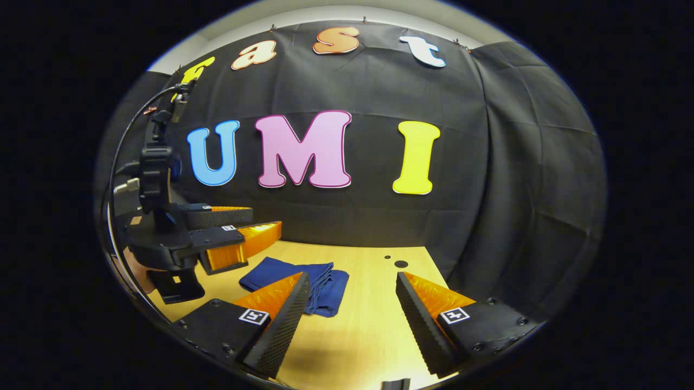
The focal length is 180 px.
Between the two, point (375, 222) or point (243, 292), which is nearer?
point (243, 292)

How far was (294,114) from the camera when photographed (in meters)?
0.537

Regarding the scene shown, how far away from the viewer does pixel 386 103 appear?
0.515 meters

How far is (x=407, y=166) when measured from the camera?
0.575 meters

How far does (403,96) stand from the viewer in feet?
1.650

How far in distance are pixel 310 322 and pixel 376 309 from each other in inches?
7.13

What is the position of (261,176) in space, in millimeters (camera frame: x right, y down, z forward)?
(-347, -102, 624)

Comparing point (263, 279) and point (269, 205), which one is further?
point (269, 205)

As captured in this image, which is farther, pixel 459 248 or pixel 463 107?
pixel 459 248

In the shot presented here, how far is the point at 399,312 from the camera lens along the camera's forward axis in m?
0.356

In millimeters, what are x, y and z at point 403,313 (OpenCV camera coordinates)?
(149, 349, 352)

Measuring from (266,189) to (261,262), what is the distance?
0.342 metres

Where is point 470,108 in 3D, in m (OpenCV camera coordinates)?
(0.501, -0.424, 0.477)

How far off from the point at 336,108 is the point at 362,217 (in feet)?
1.553

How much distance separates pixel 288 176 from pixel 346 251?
0.424 metres

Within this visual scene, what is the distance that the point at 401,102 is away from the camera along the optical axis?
510 millimetres

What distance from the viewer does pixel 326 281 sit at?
1.615 feet

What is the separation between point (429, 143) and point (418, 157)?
0.246 feet

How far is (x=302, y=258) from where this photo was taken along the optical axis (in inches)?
25.90

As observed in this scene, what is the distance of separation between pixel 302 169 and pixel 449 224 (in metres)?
0.646

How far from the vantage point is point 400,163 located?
0.579m
